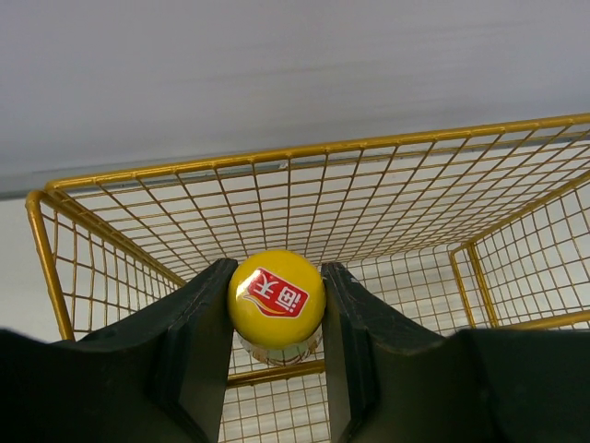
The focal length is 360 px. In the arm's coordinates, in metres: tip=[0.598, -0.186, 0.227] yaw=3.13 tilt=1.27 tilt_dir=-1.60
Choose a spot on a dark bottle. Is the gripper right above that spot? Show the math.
Dark bottle: pixel (276, 293)
Spot straight below the gripper: (278, 268)
Error right in the image ≈ -0.001 m
Error up in the image ≈ -0.017 m
Image right, in the arm's axes = (cos(yaw), sin(yaw)) = (cos(3.13), sin(3.13)) = (-1.000, 0.012)
Image up, in the arm's axes = (-sin(yaw), cos(yaw)) = (-0.012, -1.000)
Move = error right × image right + error up × image up = -0.001 × (-1.000, 0.012) + (-0.017) × (-0.012, -1.000) = (0.001, 0.017) m
Goal = tip + move = (0.598, -0.186) + (0.001, 0.017) = (0.599, -0.169) m
Length of the move = √(0.001² + 0.017²) = 0.017 m
Lined up (within 0.02 m)? 0.017 < 0.02, so yes
